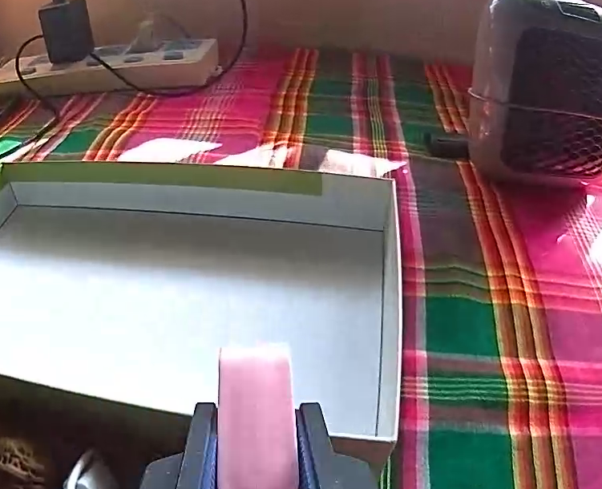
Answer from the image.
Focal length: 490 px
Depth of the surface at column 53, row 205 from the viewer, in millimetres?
286 mm
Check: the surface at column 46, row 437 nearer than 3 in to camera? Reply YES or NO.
NO
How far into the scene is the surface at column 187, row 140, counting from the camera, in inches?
13.8 in
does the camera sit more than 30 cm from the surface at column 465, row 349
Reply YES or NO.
NO
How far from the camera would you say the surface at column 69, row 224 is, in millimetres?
274 mm
